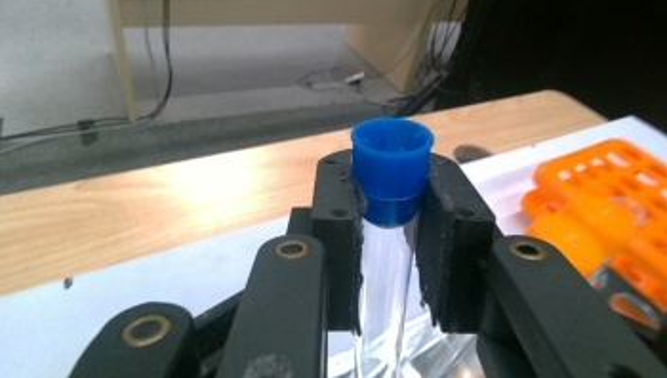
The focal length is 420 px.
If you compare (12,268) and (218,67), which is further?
(218,67)

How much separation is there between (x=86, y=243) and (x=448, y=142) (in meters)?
0.331

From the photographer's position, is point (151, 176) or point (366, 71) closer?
point (151, 176)

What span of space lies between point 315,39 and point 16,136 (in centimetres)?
146.6

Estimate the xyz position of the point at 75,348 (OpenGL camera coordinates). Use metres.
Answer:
(-0.122, -0.076, -0.198)

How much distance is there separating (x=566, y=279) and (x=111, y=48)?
212.9 centimetres

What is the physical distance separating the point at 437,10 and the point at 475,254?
176.8cm

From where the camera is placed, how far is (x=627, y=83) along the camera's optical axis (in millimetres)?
1050

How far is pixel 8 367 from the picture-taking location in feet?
0.614

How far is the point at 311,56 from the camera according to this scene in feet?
6.832

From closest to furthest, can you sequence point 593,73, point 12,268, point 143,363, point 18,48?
point 143,363, point 12,268, point 593,73, point 18,48

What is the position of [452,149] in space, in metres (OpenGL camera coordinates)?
(0.120, 0.039, -0.415)

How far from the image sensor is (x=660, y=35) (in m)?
0.968

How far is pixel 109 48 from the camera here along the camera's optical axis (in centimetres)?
182.2

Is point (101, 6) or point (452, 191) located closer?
point (452, 191)

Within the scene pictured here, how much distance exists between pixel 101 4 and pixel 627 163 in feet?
8.316

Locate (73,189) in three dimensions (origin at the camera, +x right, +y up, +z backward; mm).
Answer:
(-186, -1, -297)

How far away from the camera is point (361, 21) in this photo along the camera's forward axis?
1593 mm

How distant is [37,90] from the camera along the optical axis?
4.930 feet

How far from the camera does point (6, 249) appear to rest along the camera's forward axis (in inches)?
9.97

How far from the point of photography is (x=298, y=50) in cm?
211.1

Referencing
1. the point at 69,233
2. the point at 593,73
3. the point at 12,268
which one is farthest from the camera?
the point at 593,73

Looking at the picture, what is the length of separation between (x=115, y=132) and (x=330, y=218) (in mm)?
1522
